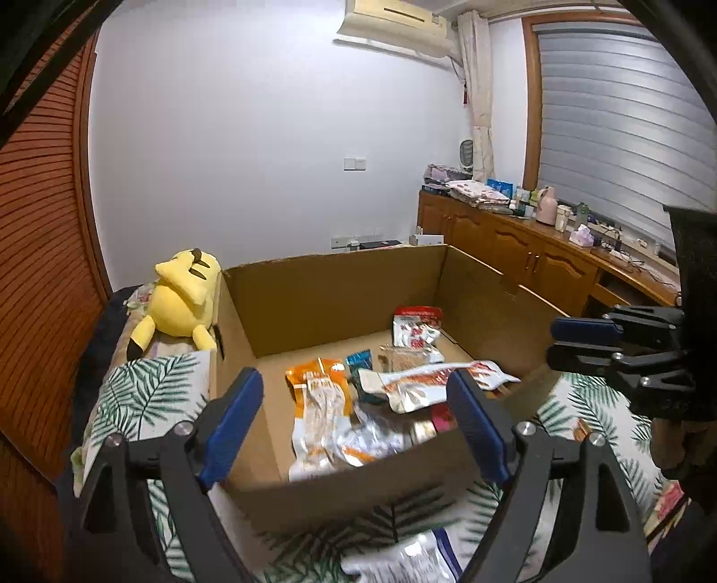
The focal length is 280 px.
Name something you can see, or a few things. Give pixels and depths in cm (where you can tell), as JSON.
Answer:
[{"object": "bedspread", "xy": [147, 394], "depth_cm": 24.9}, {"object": "open cardboard box", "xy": [340, 287], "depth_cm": 33.5}, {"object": "yellow plush toy", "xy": [183, 296], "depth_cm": 69.1}, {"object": "orange packet", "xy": [317, 385], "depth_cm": 27.5}, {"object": "red-and-white pouch", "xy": [414, 325], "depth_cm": 37.4}, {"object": "loose clear packet", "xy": [403, 561]}]

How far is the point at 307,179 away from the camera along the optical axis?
1.782 meters

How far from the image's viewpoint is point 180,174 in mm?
1394

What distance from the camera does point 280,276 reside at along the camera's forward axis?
29.8 centimetres

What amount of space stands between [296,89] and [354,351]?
185.6 cm

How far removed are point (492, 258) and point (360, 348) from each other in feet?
5.000

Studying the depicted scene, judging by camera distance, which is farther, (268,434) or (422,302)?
(422,302)

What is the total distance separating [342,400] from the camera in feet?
0.878

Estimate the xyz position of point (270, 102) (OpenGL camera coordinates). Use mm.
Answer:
(-563, 1285, -1405)

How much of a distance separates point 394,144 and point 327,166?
56.4 centimetres

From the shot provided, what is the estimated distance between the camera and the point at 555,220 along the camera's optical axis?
4.295 feet

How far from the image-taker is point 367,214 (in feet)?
6.883

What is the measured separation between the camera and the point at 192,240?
5.379 ft

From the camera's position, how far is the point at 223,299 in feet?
0.770

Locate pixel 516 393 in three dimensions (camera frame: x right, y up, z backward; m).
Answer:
(0.102, -0.061, -0.146)

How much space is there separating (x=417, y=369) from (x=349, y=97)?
6.518 feet

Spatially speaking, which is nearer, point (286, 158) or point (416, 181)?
point (286, 158)

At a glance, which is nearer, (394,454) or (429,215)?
(394,454)
